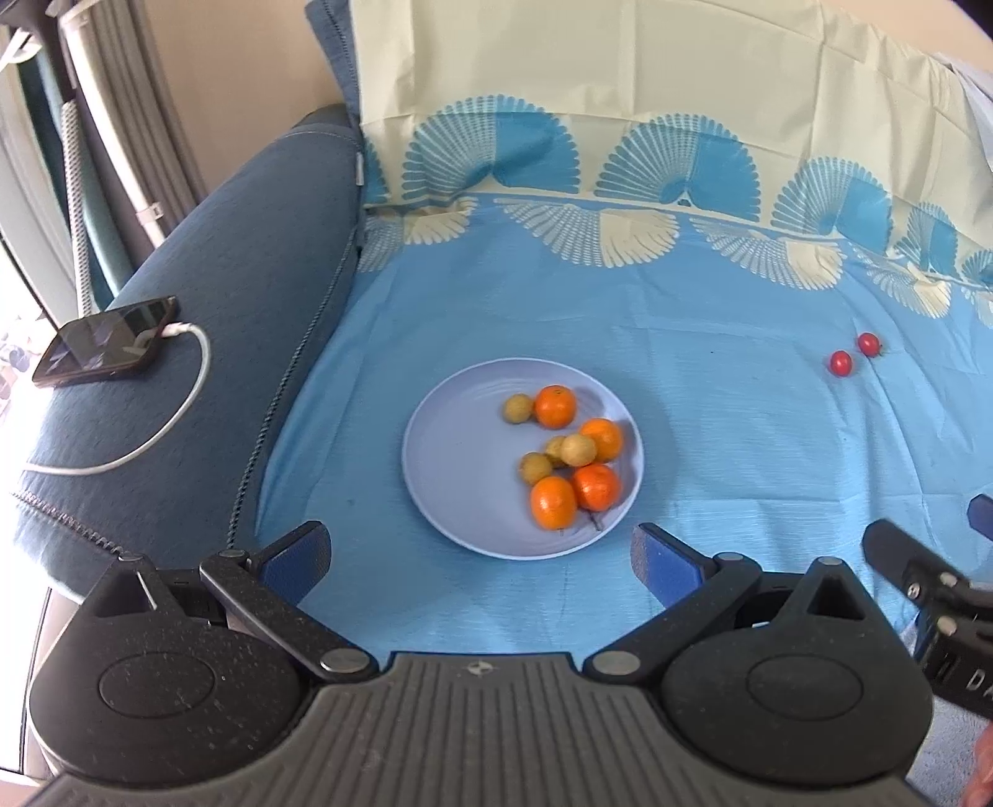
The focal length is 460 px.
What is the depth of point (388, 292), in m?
0.52
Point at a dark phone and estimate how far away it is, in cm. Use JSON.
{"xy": [103, 342], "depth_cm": 26.2}
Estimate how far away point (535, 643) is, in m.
0.29
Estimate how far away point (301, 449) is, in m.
0.40
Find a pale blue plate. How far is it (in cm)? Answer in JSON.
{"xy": [460, 460], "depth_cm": 37.9}
